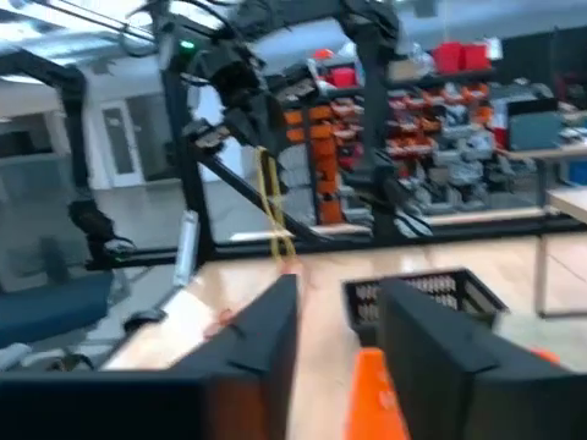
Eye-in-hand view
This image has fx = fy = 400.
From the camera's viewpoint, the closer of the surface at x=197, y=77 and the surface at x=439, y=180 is the surface at x=197, y=77.
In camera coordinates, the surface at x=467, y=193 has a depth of 225.1 cm.
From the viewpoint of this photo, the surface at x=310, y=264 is 72.3 cm away.
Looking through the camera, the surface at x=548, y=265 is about 57.5 cm away.
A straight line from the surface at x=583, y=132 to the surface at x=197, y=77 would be 241.6 cm long.
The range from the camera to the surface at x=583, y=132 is 216.0 cm.
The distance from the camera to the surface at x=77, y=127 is 76.3 cm.
